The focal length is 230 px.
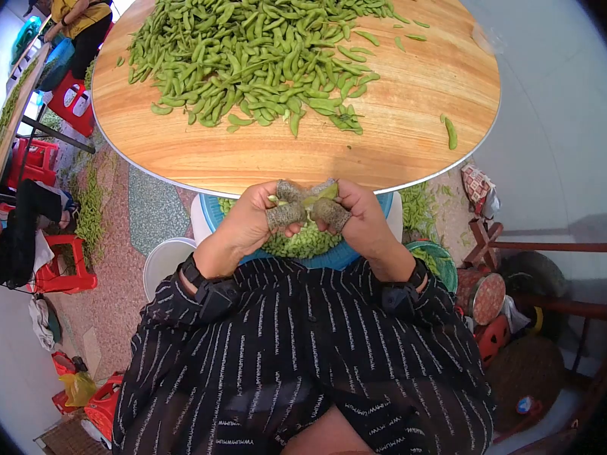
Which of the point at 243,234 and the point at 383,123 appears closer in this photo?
the point at 243,234

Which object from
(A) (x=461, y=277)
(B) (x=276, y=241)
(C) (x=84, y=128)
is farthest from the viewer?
(C) (x=84, y=128)

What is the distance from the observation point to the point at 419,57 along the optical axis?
1.069 feet

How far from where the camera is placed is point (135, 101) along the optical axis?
313 mm

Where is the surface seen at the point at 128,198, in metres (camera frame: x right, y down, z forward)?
(-1.005, -0.158, 1.053)

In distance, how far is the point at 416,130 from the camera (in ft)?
1.051

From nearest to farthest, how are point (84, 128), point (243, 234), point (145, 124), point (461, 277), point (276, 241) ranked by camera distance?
1. point (243, 234)
2. point (145, 124)
3. point (276, 241)
4. point (461, 277)
5. point (84, 128)

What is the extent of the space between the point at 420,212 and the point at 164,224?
51.28 inches

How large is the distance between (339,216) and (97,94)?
1.953ft

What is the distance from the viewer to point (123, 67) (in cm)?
31.5

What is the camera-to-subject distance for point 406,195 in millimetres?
1058

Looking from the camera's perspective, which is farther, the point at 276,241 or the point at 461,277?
the point at 461,277

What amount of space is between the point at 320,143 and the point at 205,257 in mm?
219

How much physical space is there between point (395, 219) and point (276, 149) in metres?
0.355

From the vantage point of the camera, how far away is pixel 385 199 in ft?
1.515

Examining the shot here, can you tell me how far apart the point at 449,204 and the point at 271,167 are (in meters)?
1.153

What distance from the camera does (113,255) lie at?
3.419 ft

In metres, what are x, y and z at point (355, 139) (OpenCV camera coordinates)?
(0.077, -0.127, 0.317)

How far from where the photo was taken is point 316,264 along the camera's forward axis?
0.511 meters

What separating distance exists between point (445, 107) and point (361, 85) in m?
0.164

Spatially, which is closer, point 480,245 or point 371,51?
point 371,51

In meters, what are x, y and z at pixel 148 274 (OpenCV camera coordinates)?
(-0.547, 0.173, 0.679)

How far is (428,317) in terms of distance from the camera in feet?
0.918
